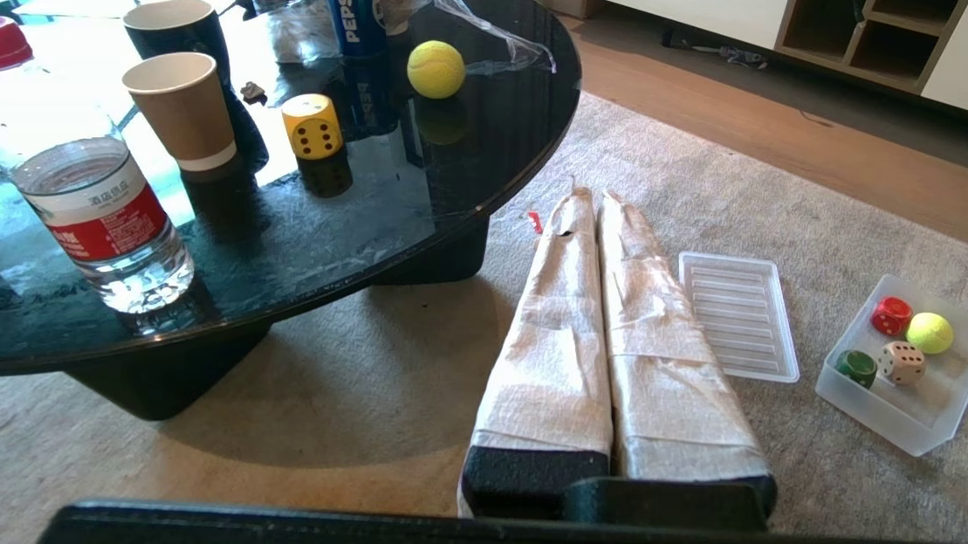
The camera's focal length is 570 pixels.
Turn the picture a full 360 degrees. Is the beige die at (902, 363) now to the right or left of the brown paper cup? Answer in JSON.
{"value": "right"}
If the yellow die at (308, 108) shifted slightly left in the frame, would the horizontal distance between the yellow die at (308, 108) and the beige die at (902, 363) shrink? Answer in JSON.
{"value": "no"}
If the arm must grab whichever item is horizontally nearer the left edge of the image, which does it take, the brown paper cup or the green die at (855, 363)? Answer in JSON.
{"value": "the brown paper cup"}
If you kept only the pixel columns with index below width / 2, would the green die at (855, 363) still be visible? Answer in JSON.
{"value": "no"}
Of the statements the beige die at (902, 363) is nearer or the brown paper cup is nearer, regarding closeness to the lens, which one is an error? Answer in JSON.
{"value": "the beige die is nearer"}
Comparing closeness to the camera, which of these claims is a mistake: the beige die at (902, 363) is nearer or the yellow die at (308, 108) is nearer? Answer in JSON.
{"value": "the beige die is nearer"}
